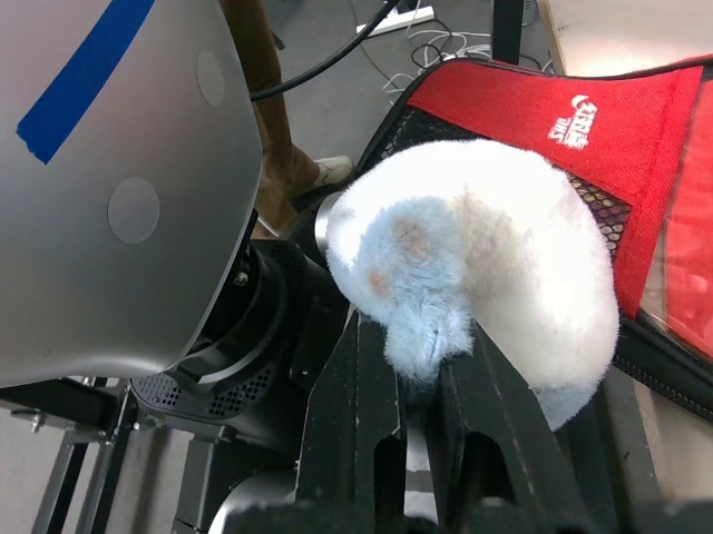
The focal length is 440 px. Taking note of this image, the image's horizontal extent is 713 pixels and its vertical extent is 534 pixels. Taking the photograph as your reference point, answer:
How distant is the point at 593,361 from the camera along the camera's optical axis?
9.2cm

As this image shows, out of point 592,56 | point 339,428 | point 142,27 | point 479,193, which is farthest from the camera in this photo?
point 592,56

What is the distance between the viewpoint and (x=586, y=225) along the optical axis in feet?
0.316

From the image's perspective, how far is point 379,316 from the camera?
0.249 ft

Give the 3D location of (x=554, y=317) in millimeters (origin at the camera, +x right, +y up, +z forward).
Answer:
(42, -10, 91)

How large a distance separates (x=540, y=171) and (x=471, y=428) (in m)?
0.058

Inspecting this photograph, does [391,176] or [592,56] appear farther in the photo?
[592,56]

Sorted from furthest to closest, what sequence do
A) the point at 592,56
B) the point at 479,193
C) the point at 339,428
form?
1. the point at 592,56
2. the point at 479,193
3. the point at 339,428

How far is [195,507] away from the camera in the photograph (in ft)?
1.015

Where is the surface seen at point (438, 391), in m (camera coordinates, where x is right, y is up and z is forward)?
(0.014, -0.020, 0.070)

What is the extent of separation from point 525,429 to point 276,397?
10.86 inches

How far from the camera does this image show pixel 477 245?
0.266 feet

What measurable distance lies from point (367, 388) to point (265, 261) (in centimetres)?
26.8

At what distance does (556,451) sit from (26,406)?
85.3 cm

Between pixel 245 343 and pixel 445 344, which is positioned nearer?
pixel 445 344

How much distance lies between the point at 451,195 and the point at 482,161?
17mm

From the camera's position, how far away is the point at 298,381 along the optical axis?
1.068 ft

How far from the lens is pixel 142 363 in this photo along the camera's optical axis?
19.5 centimetres

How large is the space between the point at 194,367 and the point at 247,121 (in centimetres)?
16.6

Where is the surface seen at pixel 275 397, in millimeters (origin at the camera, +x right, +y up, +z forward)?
(-53, -94, 316)

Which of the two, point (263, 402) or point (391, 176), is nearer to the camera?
point (391, 176)

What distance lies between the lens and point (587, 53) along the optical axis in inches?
11.95

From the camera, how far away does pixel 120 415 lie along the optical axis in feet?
2.741
